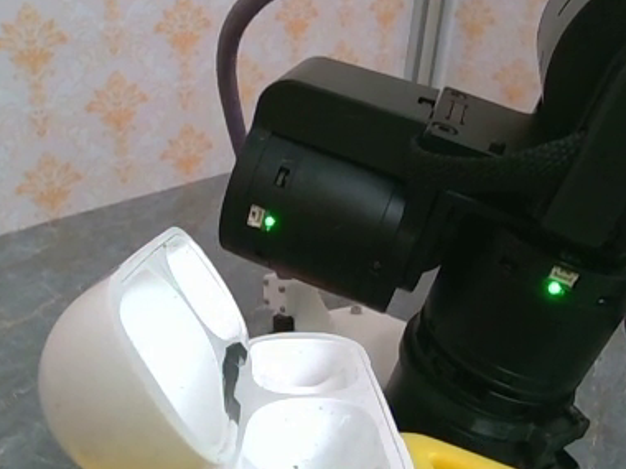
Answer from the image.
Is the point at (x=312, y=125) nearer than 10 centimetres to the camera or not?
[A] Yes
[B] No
B

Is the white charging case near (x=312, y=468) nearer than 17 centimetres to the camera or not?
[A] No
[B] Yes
B

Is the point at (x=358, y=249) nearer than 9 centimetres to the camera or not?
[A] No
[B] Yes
A

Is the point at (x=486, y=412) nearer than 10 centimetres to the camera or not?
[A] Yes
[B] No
B

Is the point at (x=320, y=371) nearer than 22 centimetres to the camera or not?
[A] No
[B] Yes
B

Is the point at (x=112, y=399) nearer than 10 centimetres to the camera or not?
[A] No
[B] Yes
B

